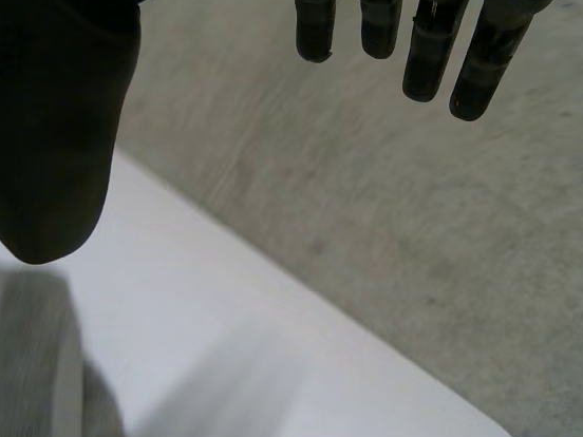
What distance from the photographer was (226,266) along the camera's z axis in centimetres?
64.4

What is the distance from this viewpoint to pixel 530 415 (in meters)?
0.656

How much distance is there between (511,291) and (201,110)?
58.7 centimetres

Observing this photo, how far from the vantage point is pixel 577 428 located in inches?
25.14

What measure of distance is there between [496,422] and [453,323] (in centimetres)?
17.5

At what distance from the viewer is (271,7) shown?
0.656 meters

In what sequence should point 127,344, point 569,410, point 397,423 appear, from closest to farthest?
point 127,344 → point 397,423 → point 569,410

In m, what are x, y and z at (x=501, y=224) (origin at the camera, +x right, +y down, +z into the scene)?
(0.314, 0.008, 0.616)

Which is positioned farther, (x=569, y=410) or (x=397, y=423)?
(x=569, y=410)

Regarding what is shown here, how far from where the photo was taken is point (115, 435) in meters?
0.347

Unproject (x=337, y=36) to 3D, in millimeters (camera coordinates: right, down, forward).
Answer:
(72, -284, 635)

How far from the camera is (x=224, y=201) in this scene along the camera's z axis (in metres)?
0.746

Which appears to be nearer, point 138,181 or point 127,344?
point 127,344

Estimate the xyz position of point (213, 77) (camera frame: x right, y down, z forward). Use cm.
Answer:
(-13.3, -24.2, 70.8)

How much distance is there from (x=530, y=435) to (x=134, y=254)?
0.667 metres

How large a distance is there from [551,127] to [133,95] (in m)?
0.692

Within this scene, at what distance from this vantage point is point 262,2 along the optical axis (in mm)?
659

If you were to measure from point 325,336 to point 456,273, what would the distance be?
0.745 feet

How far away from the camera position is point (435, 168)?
629mm

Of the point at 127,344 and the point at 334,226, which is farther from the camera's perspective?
the point at 334,226

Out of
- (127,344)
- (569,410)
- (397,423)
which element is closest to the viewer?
(127,344)

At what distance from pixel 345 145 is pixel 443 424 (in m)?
0.431

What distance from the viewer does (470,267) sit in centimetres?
64.1
